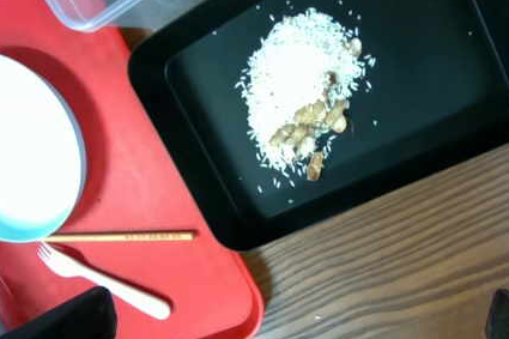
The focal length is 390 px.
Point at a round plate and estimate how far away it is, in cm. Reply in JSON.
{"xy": [1, 143], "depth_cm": 38.5}
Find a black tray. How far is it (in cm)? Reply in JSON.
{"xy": [456, 100], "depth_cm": 29.8}
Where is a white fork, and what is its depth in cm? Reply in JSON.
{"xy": [66, 266], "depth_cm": 40.5}
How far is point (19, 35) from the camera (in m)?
0.36
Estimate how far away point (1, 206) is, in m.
0.40
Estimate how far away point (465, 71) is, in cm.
29.2
